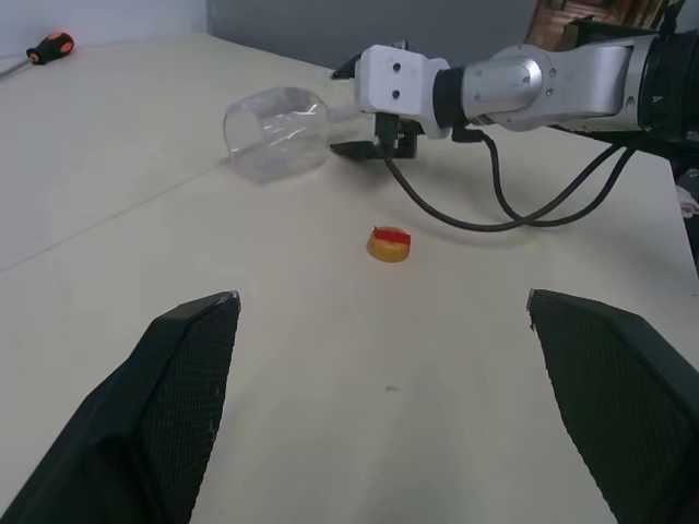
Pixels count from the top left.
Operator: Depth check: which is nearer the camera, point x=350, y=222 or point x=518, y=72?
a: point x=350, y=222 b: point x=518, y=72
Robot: b
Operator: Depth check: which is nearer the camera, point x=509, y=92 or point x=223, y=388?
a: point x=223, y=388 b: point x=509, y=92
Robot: a
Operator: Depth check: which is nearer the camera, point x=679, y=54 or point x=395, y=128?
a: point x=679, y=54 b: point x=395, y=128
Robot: a
